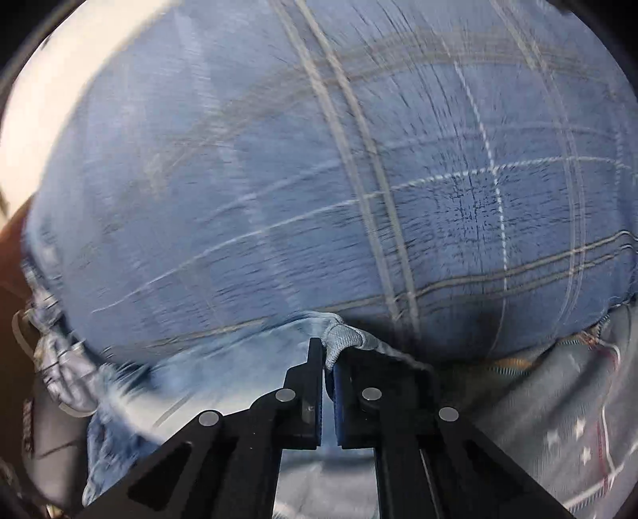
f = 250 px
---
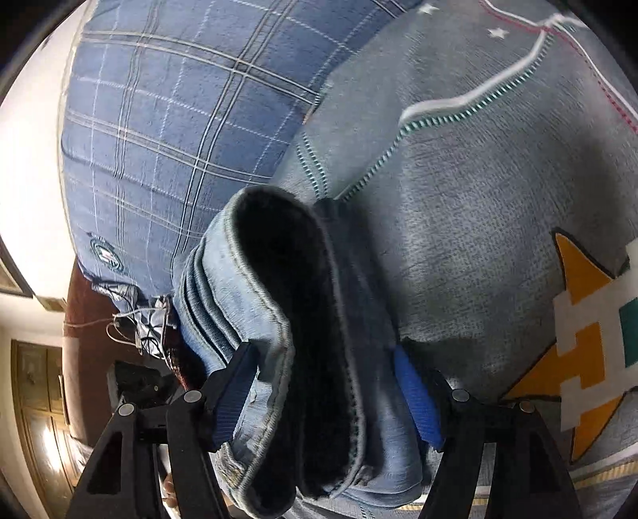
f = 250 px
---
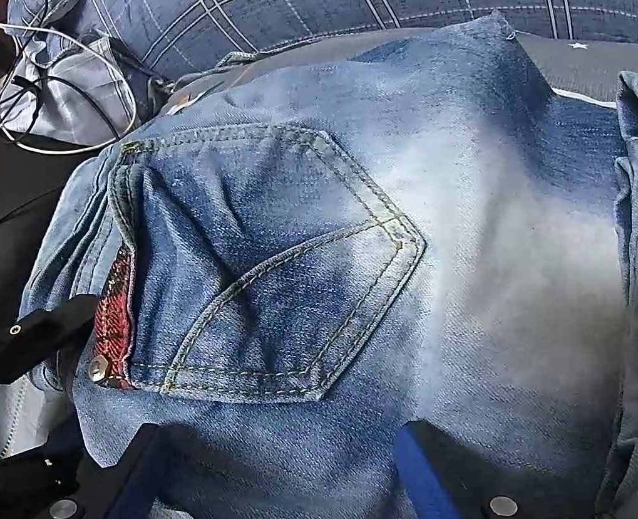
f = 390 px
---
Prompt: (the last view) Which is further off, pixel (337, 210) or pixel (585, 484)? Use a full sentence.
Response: Seen from the camera, of pixel (337, 210) and pixel (585, 484) the further one is pixel (337, 210).

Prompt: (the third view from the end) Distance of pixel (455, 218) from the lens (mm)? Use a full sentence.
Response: From the lens, pixel (455, 218) is about 123 mm away.

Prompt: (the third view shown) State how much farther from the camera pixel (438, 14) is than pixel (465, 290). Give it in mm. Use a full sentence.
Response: The extra depth of pixel (438, 14) over pixel (465, 290) is 119 mm.

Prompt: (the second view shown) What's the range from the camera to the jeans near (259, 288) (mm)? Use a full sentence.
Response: Along the camera's viewing axis, the jeans near (259, 288) is 101 mm out.

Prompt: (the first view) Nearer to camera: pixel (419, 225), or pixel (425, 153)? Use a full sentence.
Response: Looking at pixel (419, 225) and pixel (425, 153), what sits nearer the lens is pixel (425, 153).

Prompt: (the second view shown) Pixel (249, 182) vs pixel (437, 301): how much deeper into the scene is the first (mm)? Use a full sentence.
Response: Pixel (249, 182) is farther from the camera than pixel (437, 301) by 214 mm.

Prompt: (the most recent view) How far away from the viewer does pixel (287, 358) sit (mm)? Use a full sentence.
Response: The estimated depth of pixel (287, 358) from the camera is 117 mm.

